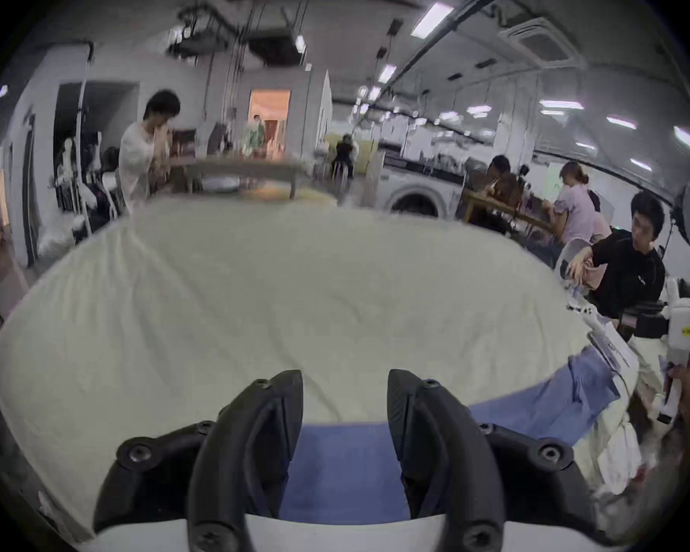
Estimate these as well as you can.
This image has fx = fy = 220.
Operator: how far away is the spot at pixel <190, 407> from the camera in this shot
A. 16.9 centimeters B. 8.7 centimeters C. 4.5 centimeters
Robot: A
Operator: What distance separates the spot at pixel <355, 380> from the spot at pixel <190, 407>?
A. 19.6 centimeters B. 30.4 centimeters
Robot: A
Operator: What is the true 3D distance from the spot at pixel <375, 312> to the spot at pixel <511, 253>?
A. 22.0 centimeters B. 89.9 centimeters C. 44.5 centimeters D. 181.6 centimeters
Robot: B
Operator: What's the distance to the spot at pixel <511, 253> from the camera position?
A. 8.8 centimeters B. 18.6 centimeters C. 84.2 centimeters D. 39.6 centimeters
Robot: C
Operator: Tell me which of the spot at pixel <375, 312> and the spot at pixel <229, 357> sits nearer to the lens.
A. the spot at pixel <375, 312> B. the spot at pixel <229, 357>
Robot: B
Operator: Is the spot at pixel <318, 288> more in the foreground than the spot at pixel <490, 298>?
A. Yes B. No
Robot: A
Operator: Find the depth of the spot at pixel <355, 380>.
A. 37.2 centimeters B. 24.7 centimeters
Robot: B
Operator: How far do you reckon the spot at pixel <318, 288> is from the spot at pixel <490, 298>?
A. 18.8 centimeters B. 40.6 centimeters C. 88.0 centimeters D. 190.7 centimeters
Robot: B
